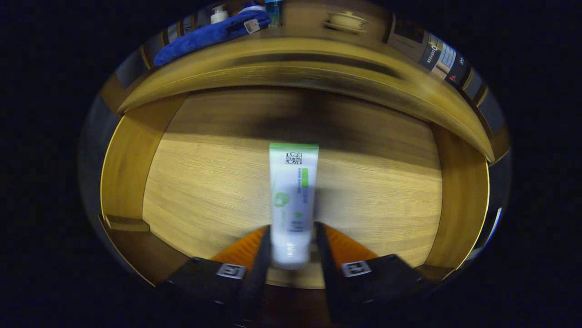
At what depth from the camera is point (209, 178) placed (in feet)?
0.513

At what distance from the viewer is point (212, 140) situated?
0.550 feet

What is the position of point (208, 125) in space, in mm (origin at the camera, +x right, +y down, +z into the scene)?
(-120, -71, 173)

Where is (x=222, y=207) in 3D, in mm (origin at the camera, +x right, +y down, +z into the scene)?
(-82, 48, 150)

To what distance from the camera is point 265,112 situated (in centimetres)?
17.4

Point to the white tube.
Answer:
(293, 200)

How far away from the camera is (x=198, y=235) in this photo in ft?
0.464

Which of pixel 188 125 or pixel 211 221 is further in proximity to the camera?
pixel 188 125

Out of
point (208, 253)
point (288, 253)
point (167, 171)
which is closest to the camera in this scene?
point (288, 253)

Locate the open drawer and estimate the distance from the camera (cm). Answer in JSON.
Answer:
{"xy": [204, 181], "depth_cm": 15.6}

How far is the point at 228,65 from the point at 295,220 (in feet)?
0.576

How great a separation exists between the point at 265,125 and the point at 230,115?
0.190 feet

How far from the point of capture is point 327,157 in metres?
0.161

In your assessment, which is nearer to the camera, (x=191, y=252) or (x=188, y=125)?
(x=191, y=252)

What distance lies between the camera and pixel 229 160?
0.162m

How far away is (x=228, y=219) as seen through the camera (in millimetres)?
146

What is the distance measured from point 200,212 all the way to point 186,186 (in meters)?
0.045

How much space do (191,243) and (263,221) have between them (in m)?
0.117

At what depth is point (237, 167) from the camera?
15.9 cm
